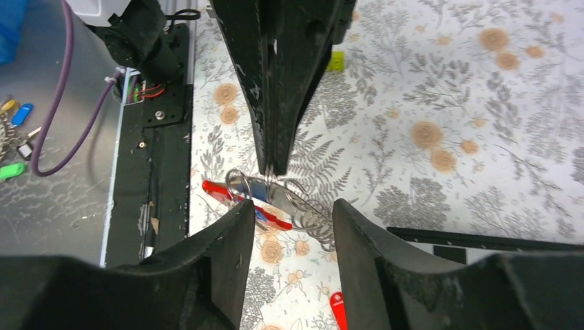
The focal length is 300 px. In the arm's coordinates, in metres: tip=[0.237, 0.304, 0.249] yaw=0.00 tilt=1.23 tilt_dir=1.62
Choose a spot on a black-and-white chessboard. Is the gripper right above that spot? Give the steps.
Black-and-white chessboard: pixel (463, 247)
Where the gripper would land: (325, 248)
Offset right in the image ≈ 0.153 m
Offset up in the image ≈ -0.005 m
Image right, in the arm's axes = (cos(yaw), sin(yaw)) = (cos(0.00), sin(0.00)) = (1.000, 0.000)
Image up, in the arm's axes = (-sin(yaw), cos(yaw)) = (0.000, 1.000)
Move = offset right * image right + offset up * image up = 0.153 * (1.000, 0.000) + (-0.005) * (0.000, 1.000) = (0.153, -0.005) m
Target = tip + move = (0.237, 0.304) + (0.153, -0.005) = (0.390, 0.299) m
Length of the move = sqrt(0.153^2 + (-0.005)^2) = 0.153 m
Lined up (within 0.02 m)? 0.153 >= 0.02, so no
